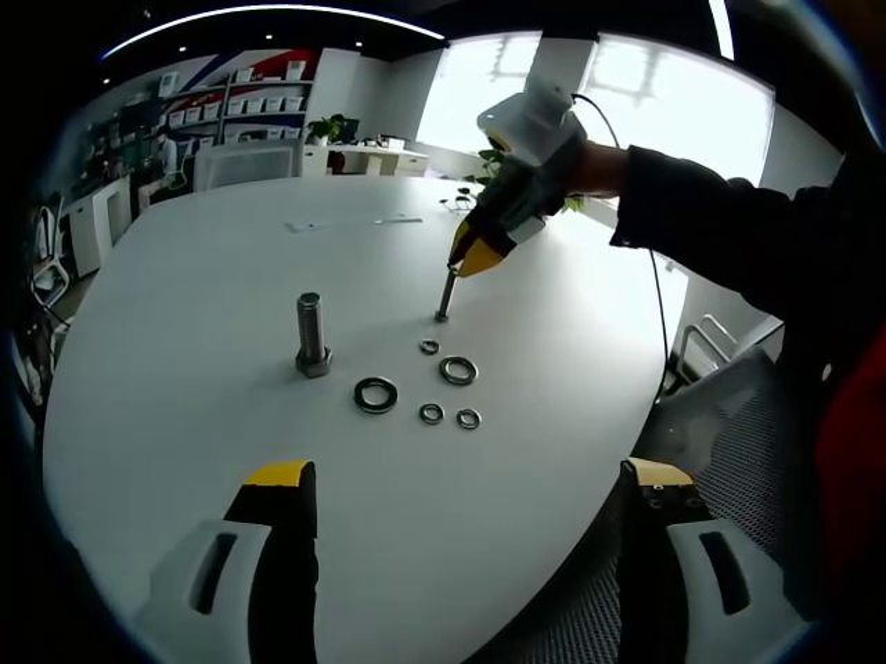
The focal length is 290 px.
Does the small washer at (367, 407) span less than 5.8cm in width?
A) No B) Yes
B) Yes
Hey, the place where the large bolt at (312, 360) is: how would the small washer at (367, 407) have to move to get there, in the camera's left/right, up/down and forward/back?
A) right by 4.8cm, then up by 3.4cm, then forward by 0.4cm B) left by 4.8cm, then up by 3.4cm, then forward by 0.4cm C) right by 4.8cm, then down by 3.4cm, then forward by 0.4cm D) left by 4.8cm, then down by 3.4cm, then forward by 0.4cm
B) left by 4.8cm, then up by 3.4cm, then forward by 0.4cm
